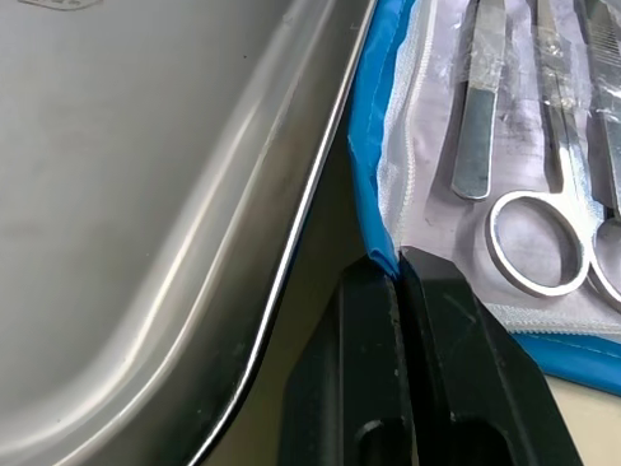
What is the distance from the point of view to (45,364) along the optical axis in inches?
3.85

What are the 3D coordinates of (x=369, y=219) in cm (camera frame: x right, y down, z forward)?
(1.0, -0.2, 8.6)

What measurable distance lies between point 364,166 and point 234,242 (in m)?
0.035

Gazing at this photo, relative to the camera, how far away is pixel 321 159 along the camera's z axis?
0.360ft

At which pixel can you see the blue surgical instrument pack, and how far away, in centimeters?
(376,127), 10.0 centimeters

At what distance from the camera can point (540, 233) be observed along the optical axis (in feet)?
0.377

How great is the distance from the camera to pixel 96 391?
0.093 metres

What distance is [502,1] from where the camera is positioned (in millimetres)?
158

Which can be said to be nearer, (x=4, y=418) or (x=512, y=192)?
(x=4, y=418)

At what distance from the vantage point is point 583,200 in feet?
0.396

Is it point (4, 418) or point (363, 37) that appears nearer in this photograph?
point (4, 418)

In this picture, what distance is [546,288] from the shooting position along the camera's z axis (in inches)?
4.18

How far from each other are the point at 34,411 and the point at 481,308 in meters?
0.079

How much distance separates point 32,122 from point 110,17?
53 millimetres

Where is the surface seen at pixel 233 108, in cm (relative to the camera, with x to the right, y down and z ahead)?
(-2.1, -3.5, 14.1)

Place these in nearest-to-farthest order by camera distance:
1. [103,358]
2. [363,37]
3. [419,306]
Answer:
[419,306], [103,358], [363,37]

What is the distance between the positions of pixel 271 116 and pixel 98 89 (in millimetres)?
52

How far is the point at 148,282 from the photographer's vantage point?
107 mm
